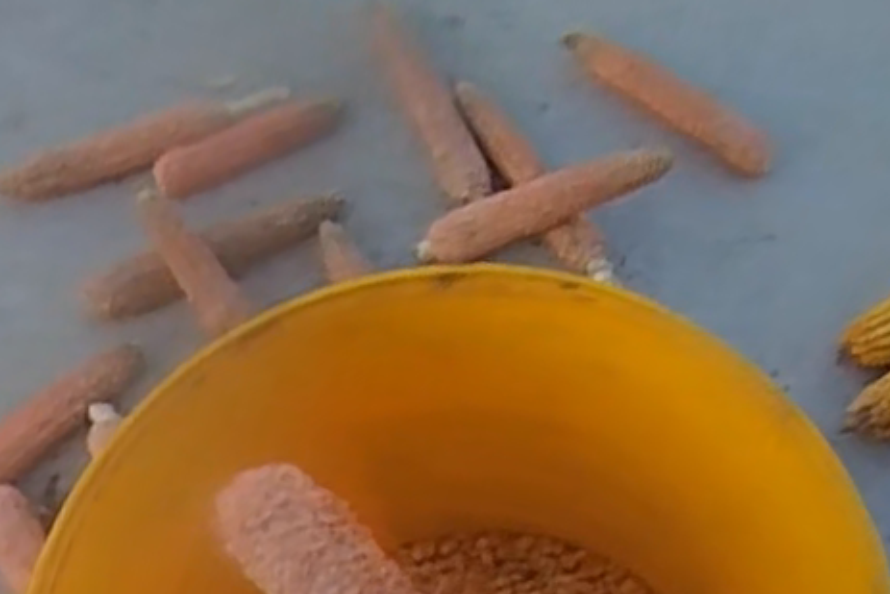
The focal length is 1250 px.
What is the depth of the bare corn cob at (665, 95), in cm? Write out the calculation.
Opposite edges: (566, 34), (769, 164)
Actual span ≈ 17.2 cm
Apparent span = √((769 − 566)² + (164 − 34)²) = 241 px
Depth = focal length × actual span / apparent span = 1250 × 17.2 / 241 = 89.2 cm
